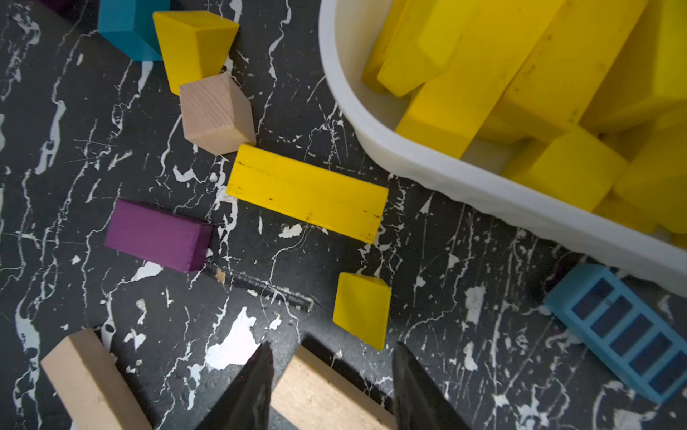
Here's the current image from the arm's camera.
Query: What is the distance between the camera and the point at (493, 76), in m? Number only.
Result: 0.095
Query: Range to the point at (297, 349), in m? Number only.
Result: 0.137
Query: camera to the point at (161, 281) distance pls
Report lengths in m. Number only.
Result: 0.156
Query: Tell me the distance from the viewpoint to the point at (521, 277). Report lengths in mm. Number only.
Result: 134
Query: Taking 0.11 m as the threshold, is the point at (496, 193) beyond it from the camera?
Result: No
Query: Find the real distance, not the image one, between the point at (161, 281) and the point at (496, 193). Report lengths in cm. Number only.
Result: 18.7
